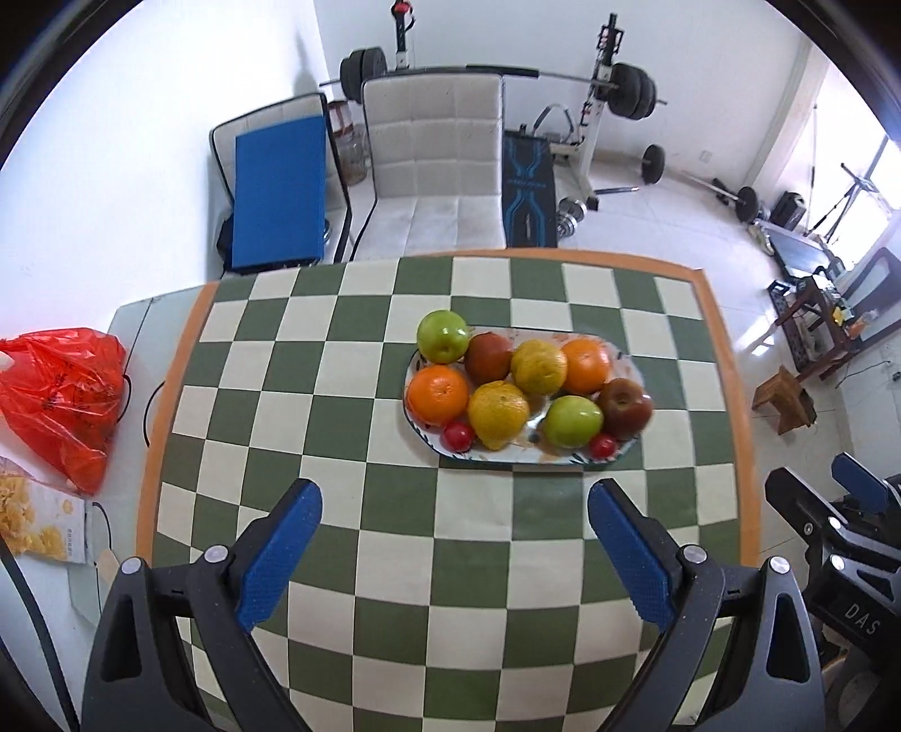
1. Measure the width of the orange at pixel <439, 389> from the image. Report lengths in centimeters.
6.2 cm
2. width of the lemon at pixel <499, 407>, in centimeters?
5.9 cm
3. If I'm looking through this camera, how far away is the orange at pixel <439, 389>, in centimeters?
33.7 cm
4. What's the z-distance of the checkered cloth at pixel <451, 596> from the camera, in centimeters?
30.8 cm
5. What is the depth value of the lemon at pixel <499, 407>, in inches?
12.6 in
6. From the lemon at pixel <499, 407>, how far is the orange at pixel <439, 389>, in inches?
2.4 in
